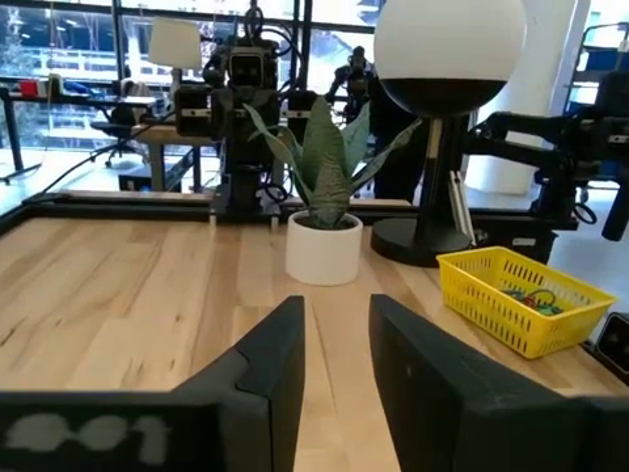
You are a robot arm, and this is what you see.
Q: Please identify which of the spot at x=586, y=127 and the spot at x=105, y=286 is nearest the camera. Format: JSON
A: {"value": "spot at x=105, y=286"}
Q: Pick the nearer of the spot at x=501, y=151 and the spot at x=232, y=123. Format: JSON
A: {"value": "spot at x=232, y=123"}
Q: Is it more than 36 cm from the camera to the spot at x=205, y=258? Format: JSON
A: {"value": true}
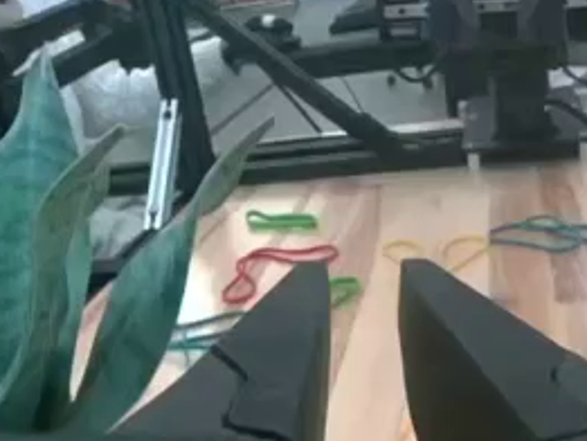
Q: Please identify which of the spot at x=347, y=190 and the spot at x=306, y=365 is nearest the camera. Format: JSON
A: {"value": "spot at x=306, y=365"}
Q: Pick the nearer of the spot at x=172, y=145 and the spot at x=509, y=340. Format: JSON
A: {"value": "spot at x=509, y=340"}
Q: Is it more than 79 cm from the camera to the spot at x=491, y=262? Format: JSON
A: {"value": false}
